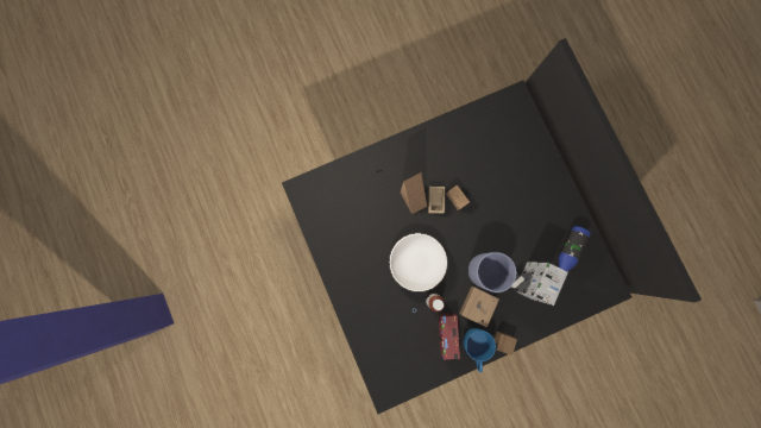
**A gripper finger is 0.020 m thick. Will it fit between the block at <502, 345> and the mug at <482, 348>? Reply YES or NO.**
NO.

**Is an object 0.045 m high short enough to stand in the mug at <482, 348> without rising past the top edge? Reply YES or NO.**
YES.

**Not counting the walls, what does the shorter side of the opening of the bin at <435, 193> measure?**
0.038 m.

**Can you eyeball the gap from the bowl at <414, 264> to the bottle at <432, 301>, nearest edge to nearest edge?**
0.020 m.

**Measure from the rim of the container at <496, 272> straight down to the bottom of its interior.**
0.117 m.

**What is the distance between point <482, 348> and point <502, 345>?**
0.070 m.

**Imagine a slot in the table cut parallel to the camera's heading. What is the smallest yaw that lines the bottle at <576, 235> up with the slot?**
28°.

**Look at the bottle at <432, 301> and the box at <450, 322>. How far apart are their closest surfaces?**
0.019 m.

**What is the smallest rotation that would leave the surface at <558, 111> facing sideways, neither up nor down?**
0°.

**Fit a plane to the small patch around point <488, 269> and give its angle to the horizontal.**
0°.

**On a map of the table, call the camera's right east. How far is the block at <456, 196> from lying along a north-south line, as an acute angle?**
35°.

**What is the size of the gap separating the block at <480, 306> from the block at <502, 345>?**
0.044 m.

